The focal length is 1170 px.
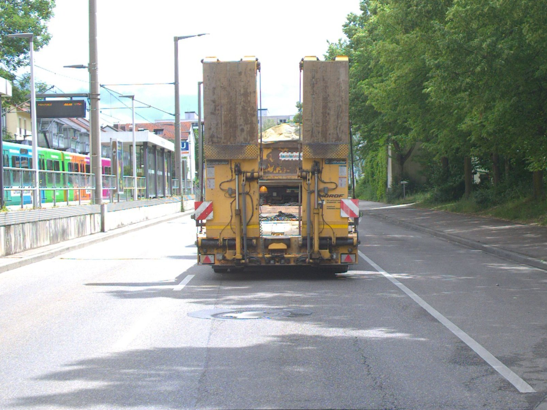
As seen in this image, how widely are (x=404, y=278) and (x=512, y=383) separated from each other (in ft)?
32.7

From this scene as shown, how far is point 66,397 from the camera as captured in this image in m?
8.64

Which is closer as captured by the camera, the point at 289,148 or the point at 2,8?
the point at 289,148

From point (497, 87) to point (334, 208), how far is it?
9307mm

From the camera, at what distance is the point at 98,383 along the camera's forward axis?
9.21 meters

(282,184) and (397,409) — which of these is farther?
(282,184)

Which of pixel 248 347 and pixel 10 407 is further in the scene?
pixel 248 347

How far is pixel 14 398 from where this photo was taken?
28.3ft

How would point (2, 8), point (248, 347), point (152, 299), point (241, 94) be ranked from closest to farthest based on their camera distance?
point (248, 347)
point (152, 299)
point (241, 94)
point (2, 8)

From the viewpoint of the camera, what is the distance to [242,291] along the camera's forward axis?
1749 cm

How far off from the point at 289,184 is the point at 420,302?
45.1ft

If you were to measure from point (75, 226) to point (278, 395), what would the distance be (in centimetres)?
2130

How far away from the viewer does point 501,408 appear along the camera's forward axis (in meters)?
8.11

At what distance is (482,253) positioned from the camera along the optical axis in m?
26.1

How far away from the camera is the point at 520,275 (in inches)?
774

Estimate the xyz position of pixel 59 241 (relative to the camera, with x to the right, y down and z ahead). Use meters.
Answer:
(-4.98, 0.85, 27.36)

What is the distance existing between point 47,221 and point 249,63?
997 centimetres

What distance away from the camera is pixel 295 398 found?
8597 mm

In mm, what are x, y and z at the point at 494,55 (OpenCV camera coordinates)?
(4622, -3113, 24433)

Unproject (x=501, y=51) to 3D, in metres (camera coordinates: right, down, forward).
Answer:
(4.74, -3.18, 24.27)

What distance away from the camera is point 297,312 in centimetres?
1429

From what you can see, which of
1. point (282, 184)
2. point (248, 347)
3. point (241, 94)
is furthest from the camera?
point (282, 184)

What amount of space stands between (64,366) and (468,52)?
53.9ft
